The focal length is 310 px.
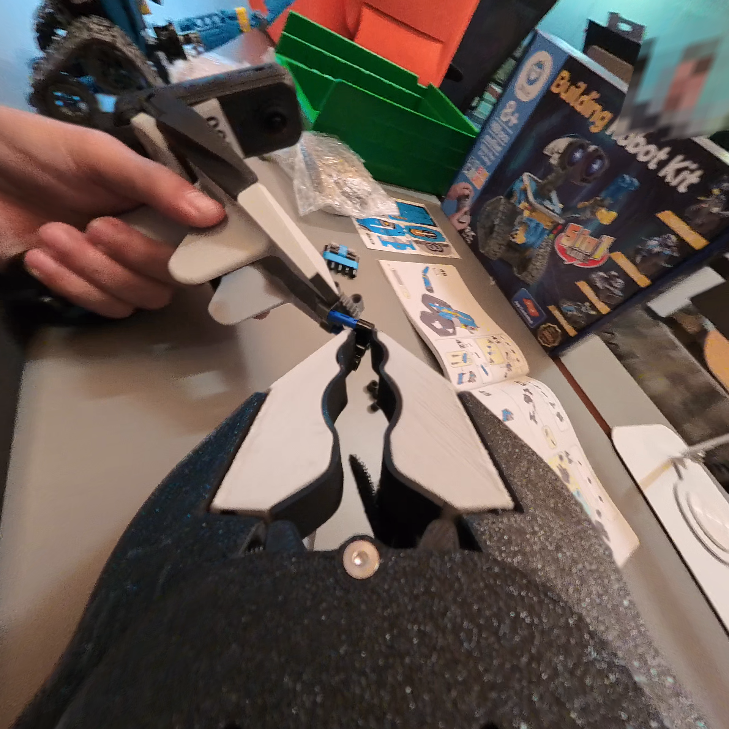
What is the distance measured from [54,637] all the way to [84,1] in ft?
1.362

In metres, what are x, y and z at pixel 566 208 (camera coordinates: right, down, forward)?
(0.237, -0.183, 0.360)

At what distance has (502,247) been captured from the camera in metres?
0.443

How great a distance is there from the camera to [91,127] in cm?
27.2

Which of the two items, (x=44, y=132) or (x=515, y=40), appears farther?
(x=515, y=40)

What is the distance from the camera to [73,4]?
0.237 m

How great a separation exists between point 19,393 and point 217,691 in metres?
0.205

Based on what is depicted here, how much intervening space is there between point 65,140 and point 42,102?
20.3 cm

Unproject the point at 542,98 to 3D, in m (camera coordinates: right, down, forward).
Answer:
(0.213, -0.317, 0.365)

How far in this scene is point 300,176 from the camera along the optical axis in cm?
35.5

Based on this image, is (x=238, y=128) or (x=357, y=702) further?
(x=238, y=128)

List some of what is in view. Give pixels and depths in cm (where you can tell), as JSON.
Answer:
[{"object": "blue-black assembly", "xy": [341, 260], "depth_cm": 32.0}, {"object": "sticker sheet", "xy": [402, 232], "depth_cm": 43.2}, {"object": "blue pin", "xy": [340, 315], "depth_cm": 15.1}, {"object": "small black beam", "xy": [360, 349]}, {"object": "kit box", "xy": [591, 205], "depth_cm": 33.8}, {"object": "green bin", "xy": [374, 106], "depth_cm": 38.7}]

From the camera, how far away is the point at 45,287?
155mm

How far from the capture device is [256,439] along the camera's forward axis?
79 mm

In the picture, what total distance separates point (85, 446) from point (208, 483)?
0.478ft

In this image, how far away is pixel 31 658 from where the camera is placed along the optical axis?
0.119 metres

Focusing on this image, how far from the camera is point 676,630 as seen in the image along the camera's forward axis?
9.88 inches

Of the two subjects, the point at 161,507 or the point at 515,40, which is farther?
the point at 515,40
